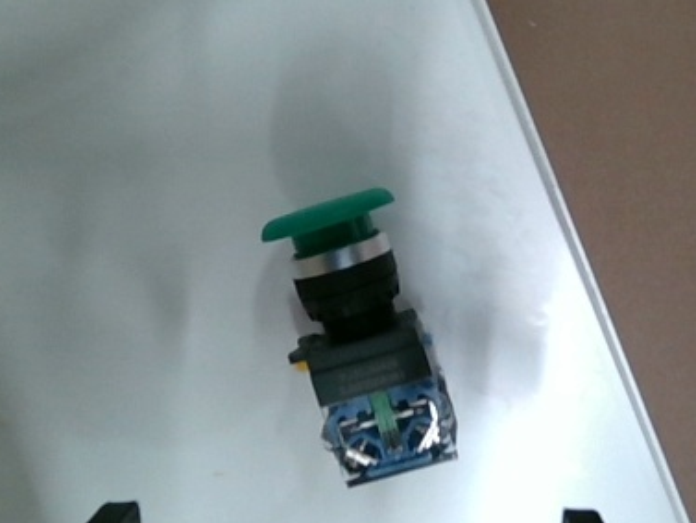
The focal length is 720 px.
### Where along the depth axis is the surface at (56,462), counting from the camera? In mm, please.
roughly 238 millimeters

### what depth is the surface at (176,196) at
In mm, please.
roughly 226 millimeters

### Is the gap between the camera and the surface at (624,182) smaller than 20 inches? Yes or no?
yes

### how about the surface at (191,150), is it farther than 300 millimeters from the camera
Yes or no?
no

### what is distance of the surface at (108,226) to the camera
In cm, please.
roughly 22.9 centimeters

